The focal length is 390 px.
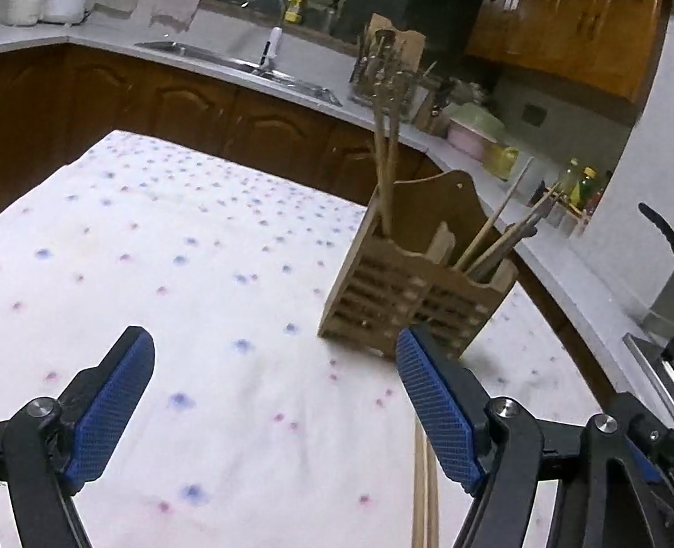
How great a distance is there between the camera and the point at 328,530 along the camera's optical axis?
215mm

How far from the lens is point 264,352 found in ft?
1.06

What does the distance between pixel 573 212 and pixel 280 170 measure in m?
1.03

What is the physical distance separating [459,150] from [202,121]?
114.6 cm

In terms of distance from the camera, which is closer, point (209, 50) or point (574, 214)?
point (574, 214)

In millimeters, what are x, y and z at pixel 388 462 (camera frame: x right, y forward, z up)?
(45, 280, -148)

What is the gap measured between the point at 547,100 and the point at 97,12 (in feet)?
7.29

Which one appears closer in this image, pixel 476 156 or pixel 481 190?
pixel 481 190

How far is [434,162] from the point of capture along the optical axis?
1.31 metres

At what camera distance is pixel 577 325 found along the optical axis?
589 millimetres

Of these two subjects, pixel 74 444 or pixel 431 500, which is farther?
pixel 431 500

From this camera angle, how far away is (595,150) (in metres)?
1.19

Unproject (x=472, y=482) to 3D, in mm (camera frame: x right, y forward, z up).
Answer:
(30, 70, -44)

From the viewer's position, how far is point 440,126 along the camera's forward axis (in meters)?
1.73

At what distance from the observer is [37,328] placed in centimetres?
22.4

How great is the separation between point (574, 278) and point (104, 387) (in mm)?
891

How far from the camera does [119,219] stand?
372mm

